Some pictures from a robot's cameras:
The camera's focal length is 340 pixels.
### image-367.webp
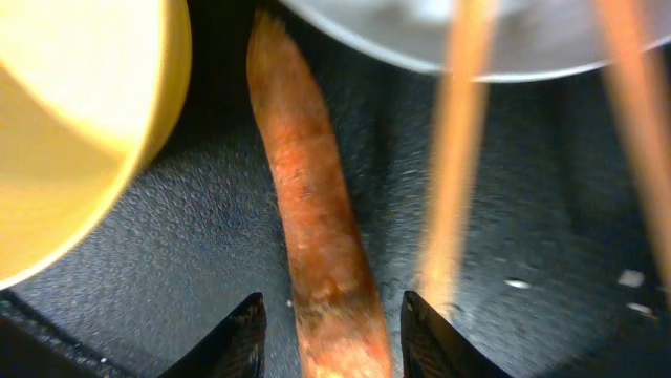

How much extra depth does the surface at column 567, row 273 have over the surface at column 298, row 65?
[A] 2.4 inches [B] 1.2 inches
B
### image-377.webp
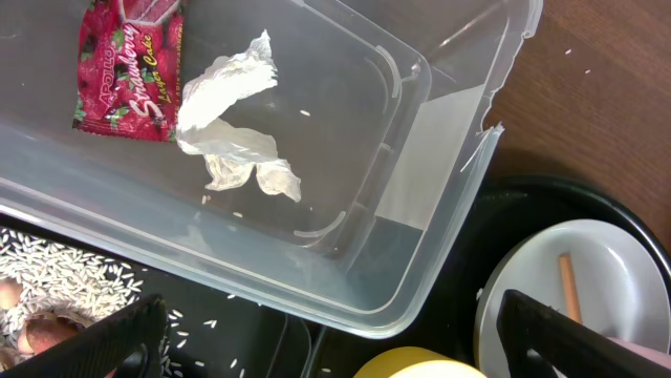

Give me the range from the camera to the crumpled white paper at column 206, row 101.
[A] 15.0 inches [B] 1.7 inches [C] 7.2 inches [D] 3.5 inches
C
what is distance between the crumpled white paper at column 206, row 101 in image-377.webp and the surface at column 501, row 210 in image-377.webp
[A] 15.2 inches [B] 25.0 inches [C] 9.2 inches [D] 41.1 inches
C
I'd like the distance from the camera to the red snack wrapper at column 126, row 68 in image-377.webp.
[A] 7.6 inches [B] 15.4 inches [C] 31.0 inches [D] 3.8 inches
A
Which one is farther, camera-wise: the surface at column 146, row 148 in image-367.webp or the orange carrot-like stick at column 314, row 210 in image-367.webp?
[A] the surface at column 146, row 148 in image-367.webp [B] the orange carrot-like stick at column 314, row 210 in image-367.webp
B
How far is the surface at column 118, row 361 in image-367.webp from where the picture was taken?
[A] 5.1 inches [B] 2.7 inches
A
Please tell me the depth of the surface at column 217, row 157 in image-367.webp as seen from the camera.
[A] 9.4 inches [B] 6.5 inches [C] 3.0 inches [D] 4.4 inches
D
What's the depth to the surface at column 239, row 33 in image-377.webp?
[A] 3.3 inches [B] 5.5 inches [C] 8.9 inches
C
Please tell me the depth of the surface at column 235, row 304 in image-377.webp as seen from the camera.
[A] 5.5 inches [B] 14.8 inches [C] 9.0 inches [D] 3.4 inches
C
